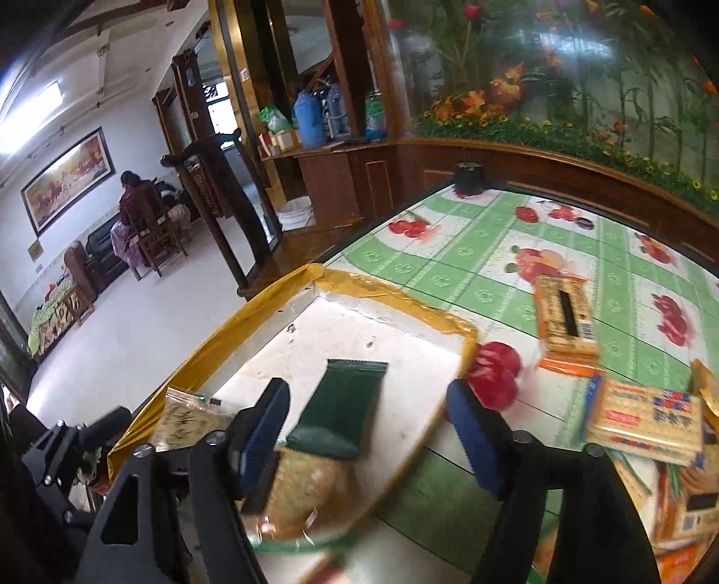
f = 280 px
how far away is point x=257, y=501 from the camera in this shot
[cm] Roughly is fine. 11 centimetres.
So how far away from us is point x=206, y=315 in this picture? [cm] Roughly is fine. 166 centimetres.
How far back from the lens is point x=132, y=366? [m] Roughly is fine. 1.42 metres.
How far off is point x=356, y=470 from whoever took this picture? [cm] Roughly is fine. 16 centimetres.
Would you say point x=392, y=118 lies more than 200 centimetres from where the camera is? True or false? False.
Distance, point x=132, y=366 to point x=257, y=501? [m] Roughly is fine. 2.10 metres.
